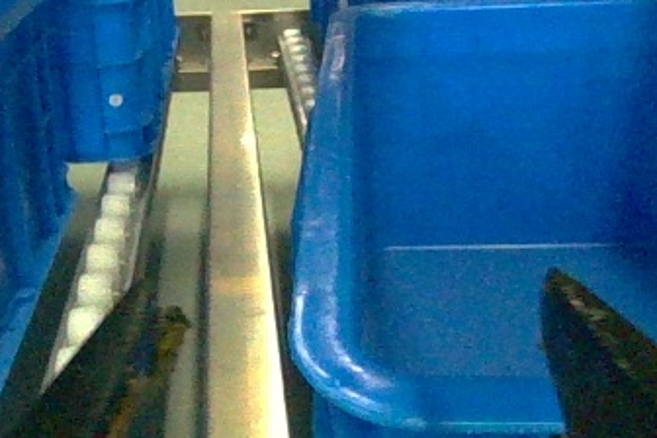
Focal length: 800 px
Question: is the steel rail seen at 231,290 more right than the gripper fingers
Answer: nope

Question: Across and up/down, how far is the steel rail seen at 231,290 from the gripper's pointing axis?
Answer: left by 3.5 cm; down by 23.9 cm

